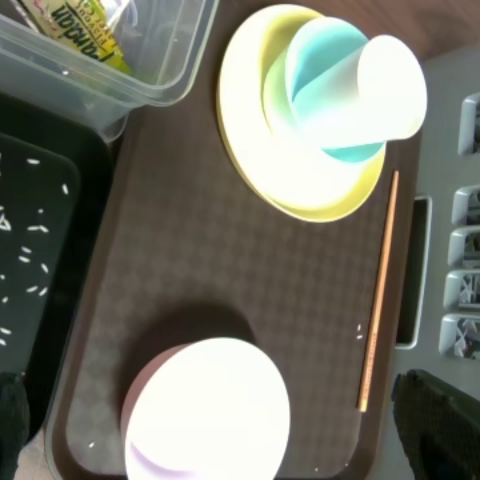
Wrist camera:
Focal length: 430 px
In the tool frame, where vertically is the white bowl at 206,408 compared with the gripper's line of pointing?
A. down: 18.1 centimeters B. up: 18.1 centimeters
A

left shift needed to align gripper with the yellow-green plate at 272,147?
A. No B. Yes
A

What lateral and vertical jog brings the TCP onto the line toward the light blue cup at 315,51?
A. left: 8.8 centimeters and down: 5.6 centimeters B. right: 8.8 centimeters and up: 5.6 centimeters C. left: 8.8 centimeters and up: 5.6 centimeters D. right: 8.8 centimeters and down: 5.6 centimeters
B

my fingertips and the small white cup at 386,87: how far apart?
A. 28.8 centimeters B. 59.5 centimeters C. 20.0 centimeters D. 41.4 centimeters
A

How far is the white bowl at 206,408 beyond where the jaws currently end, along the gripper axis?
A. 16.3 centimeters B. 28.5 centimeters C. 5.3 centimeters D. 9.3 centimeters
A

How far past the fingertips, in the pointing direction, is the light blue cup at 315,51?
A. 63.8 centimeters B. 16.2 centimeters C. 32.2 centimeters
C

